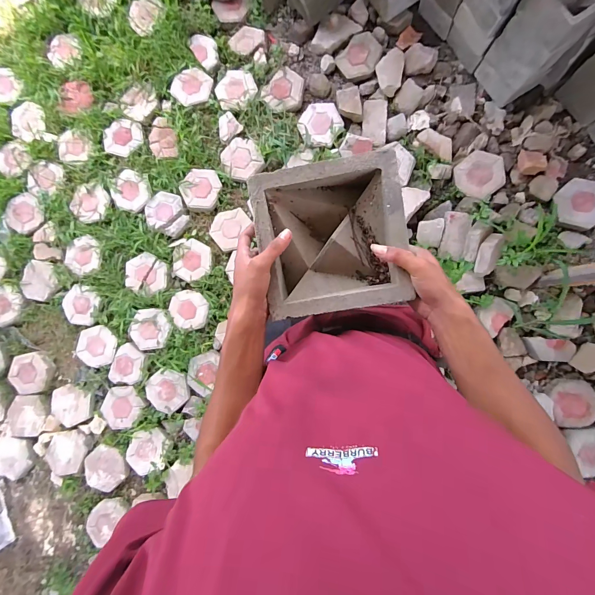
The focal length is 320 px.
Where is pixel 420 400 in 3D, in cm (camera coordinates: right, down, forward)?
(9.9, 8.3, 25.5)

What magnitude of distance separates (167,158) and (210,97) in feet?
1.238

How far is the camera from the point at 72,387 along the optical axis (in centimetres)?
157.9

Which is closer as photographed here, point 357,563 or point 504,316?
point 357,563

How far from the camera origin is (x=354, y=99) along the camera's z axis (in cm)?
143.2

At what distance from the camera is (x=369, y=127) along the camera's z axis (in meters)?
1.492

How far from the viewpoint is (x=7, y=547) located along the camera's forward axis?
1545 mm

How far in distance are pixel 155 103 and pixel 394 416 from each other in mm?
1924

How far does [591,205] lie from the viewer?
1335mm

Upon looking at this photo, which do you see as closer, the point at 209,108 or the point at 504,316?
the point at 504,316

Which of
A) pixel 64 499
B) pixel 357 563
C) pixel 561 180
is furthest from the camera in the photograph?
pixel 64 499

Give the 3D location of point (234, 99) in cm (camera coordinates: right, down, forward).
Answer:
(-31.3, -98.5, 157.4)

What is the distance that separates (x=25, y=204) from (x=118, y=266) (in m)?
0.613

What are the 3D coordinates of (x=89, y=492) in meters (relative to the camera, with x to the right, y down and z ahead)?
(-0.989, 0.927, 1.509)

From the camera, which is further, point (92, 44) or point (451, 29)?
point (92, 44)

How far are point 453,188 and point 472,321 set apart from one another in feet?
4.237

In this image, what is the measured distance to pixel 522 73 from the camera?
123.6 cm

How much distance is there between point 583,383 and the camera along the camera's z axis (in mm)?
1389

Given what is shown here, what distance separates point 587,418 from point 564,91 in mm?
1421

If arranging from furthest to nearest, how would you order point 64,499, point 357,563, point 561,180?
point 64,499 → point 561,180 → point 357,563

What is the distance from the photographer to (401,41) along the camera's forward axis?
58.25 inches

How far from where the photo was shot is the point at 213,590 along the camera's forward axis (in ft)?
0.539

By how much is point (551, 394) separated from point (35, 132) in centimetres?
283.2
